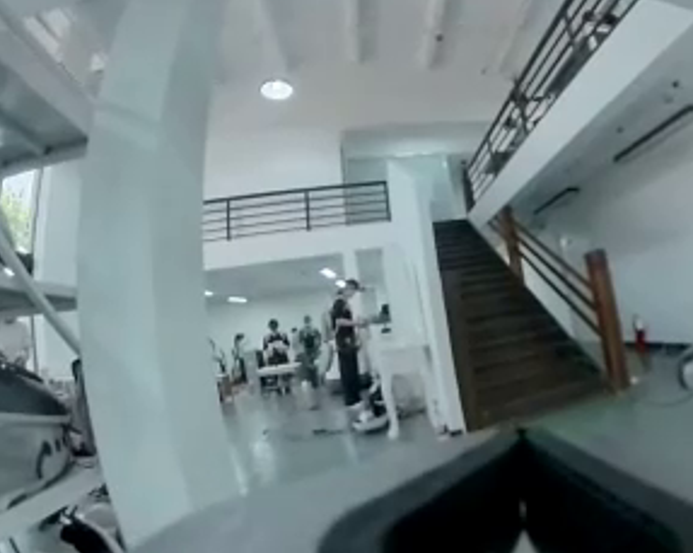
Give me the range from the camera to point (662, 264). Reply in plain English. About 3.11 meters from the camera.
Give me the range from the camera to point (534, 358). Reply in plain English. About 3.27 meters from the camera.
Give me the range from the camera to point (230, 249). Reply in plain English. About 6.90 meters from the camera.
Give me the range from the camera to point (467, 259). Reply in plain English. About 5.27 meters from the camera.
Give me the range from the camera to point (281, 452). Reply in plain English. About 3.27 meters from the camera.
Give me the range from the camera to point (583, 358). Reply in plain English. About 3.12 meters from the camera.
